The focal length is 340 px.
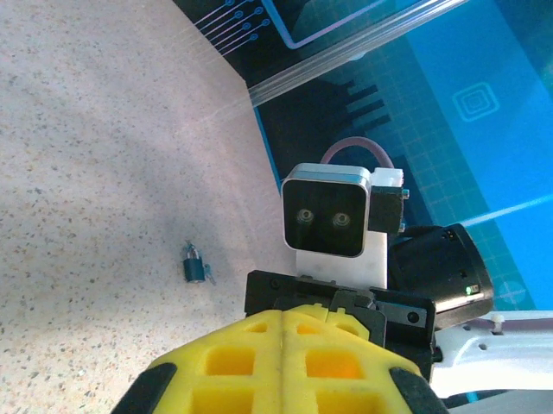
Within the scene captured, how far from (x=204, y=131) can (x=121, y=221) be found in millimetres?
270

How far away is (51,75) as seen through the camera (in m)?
0.284

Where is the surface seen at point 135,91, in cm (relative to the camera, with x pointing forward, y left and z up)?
(39.2, 16.6, 13.5)

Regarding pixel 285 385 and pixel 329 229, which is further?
pixel 329 229

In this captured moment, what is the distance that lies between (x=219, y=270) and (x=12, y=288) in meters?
0.241

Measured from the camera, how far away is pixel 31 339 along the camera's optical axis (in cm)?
19.7

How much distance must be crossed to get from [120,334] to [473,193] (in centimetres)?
71.6

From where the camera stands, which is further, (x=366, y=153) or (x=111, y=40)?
(x=366, y=153)

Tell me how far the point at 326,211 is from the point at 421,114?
71.7 centimetres

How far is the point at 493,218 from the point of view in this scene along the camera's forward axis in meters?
0.690

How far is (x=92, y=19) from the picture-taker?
0.366 metres

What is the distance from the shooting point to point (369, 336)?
0.144 meters

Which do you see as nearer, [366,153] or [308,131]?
[366,153]

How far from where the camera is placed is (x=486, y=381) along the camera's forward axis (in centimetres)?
26.9

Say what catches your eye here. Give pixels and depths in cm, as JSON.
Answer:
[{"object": "small blue padlock", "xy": [193, 264], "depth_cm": 36.1}]

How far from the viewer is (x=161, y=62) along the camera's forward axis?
1.576ft

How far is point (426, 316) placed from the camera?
174 mm

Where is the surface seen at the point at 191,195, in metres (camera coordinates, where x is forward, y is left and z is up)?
(0.425, 0.107, 0.014)
